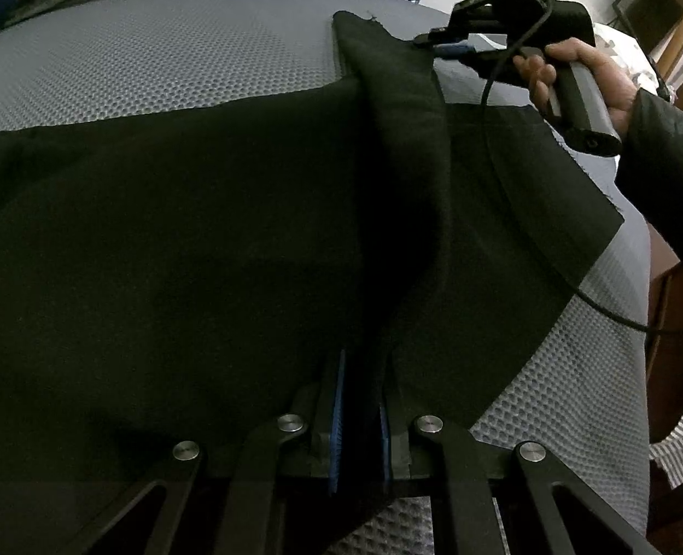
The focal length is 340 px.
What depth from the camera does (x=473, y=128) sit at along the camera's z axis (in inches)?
10.11

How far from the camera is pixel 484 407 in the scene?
0.140m

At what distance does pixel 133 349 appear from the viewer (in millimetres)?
105

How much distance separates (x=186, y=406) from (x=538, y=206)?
0.895 feet

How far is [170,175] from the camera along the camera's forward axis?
139 mm

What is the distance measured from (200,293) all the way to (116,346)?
4.0cm

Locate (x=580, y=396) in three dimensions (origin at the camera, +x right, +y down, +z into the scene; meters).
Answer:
(0.149, 0.077, 0.163)

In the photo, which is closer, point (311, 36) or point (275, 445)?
point (275, 445)

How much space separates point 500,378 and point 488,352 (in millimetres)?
15

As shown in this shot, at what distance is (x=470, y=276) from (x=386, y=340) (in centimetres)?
7.4

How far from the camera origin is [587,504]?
0.044 metres

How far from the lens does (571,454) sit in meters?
0.142

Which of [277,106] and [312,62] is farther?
[312,62]

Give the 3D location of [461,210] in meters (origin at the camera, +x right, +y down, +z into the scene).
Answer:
(0.075, -0.042, 0.199)

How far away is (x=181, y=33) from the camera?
0.207 meters

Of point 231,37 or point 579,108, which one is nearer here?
point 579,108

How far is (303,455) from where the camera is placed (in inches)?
2.72

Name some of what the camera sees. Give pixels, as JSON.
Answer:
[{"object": "grey honeycomb-mesh mattress", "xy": [163, 59]}, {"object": "cable", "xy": [607, 313]}]
